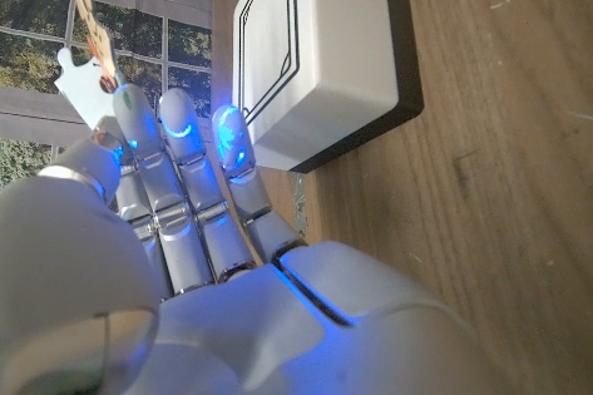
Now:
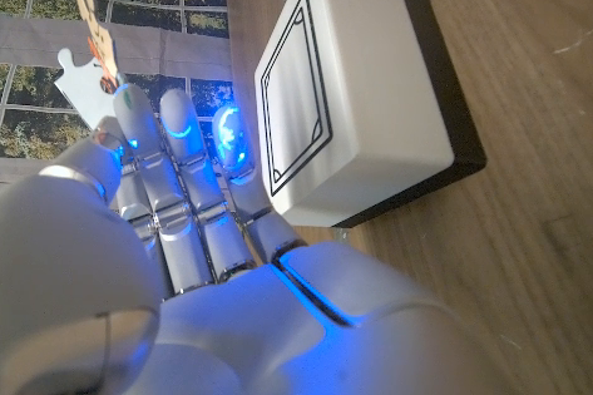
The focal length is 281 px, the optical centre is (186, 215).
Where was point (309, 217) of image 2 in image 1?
[271, 157]
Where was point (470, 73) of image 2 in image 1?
[424, 25]
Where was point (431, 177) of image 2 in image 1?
[379, 118]
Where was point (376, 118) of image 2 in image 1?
[339, 53]
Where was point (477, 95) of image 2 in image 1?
[425, 47]
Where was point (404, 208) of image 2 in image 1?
[353, 152]
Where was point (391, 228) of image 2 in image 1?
[340, 171]
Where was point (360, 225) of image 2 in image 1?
[315, 169]
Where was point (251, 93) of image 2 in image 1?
[229, 42]
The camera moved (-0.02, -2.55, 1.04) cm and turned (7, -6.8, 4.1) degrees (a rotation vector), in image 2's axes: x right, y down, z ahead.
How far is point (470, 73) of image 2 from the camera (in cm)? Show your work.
Match in image 1: (424, 25)
Lens distortion: small, but non-square pixels can throw off triangulation
Estimated depth ~ 16.4 cm
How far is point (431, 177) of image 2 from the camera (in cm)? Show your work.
Match in image 1: (379, 118)
Lens distortion: small, but non-square pixels can throw off triangulation
Estimated depth ~ 16.4 cm
